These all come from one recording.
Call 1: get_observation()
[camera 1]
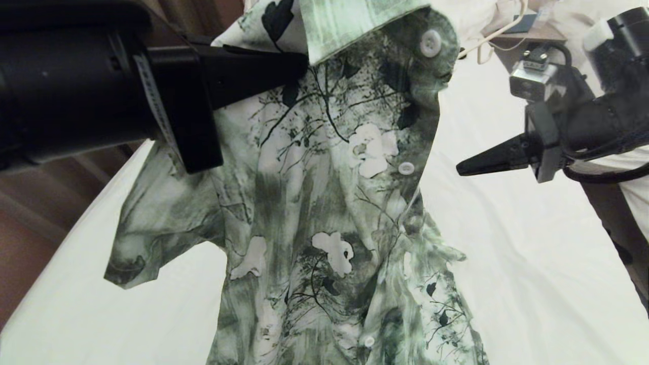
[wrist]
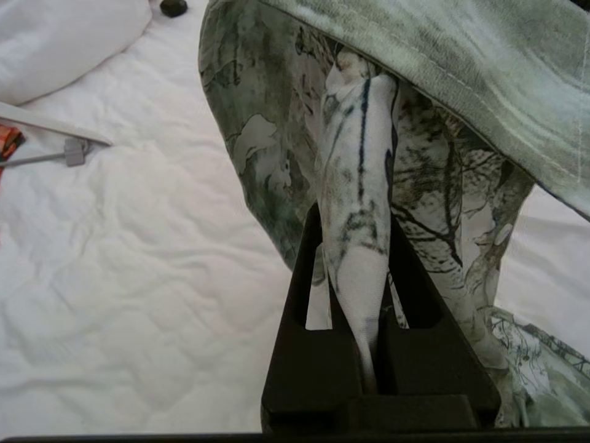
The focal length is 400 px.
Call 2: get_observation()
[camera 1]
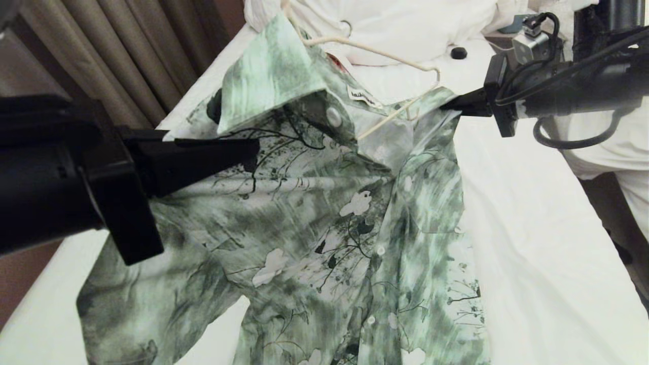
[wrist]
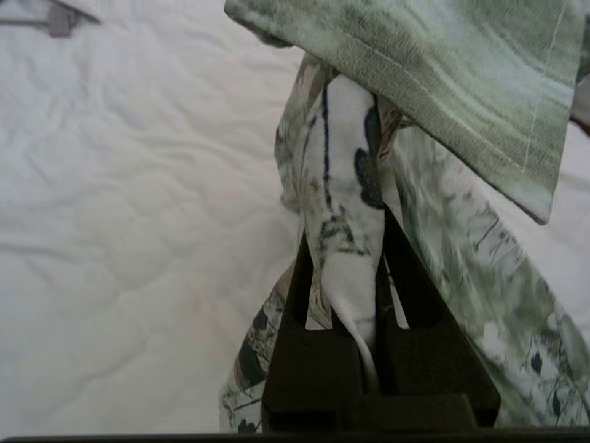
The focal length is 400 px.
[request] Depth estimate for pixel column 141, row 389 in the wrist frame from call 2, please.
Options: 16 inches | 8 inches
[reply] 16 inches
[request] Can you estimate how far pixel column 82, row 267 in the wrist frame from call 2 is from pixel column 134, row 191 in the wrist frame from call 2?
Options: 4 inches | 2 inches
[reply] 4 inches
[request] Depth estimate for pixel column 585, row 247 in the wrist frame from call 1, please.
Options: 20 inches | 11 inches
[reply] 20 inches
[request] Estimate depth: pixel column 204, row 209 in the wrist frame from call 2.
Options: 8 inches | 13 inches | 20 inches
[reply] 20 inches
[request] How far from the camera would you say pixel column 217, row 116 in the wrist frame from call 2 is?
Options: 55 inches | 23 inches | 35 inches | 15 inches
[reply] 23 inches
